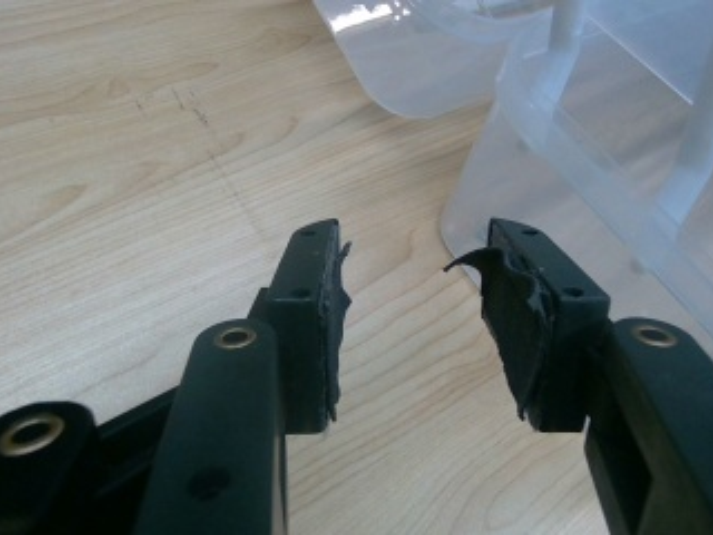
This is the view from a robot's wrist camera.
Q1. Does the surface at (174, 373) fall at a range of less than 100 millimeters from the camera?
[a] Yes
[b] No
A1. b

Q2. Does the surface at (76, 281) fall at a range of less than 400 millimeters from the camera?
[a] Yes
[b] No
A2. a

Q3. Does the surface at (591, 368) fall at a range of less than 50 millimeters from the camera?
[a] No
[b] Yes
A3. a

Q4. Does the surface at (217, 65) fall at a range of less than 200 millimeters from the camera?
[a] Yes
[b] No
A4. b

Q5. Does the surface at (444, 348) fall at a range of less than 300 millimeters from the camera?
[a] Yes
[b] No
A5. a

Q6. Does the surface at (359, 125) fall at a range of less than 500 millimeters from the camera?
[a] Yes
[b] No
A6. a

